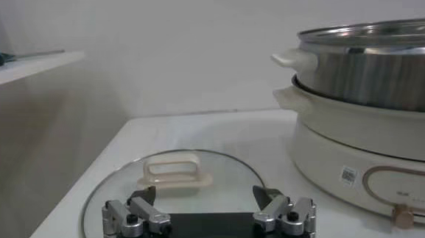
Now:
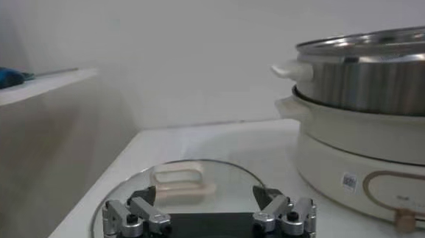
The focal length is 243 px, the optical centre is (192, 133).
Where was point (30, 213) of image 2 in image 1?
[14, 201]
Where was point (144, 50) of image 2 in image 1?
[136, 33]
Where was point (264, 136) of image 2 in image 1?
[259, 127]
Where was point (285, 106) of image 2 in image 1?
[285, 96]
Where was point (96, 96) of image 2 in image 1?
[83, 81]
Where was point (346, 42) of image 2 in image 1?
[350, 32]
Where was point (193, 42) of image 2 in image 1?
[187, 26]
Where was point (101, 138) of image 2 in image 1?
[89, 125]
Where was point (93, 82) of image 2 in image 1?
[80, 66]
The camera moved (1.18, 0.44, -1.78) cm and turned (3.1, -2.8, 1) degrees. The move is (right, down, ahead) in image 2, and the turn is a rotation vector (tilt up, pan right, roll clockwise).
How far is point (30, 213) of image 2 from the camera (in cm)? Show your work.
In image 1: (14, 201)
Lens distortion: small
With the camera's turn undone = (14, 201) rotated by (-3.1, 2.8, -1) degrees = (30, 216)
Parallax in y = 216 - 213 = 3 px, too small to triangulate
Depth: about 94.0 cm
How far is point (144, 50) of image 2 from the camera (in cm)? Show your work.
In image 1: (136, 33)
Lens distortion: small
With the camera's turn undone = (136, 33) rotated by (-3.1, 2.8, -1) degrees = (148, 50)
Parallax in x = 148 - 144 = 4 px, too small to triangulate
Depth: about 67.8 cm
